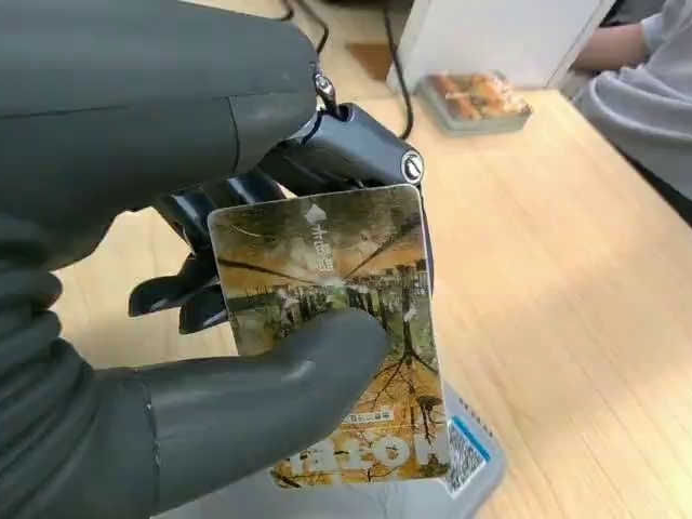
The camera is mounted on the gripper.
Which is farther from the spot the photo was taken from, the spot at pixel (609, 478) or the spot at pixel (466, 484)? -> the spot at pixel (609, 478)
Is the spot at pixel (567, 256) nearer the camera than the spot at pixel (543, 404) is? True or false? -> false
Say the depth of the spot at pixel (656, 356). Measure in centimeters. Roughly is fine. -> approximately 29 centimetres
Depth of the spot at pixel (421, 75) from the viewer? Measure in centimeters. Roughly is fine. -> approximately 37 centimetres
